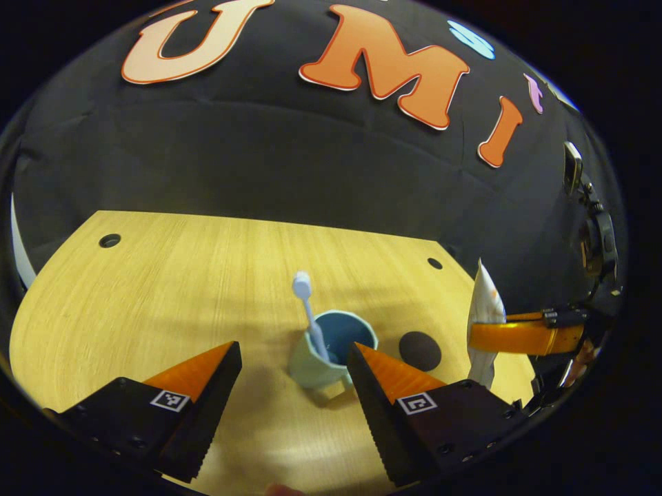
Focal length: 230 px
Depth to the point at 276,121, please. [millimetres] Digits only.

353

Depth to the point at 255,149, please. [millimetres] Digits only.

386

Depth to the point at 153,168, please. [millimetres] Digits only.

329

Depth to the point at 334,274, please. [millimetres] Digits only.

446

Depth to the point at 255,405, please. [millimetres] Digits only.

181

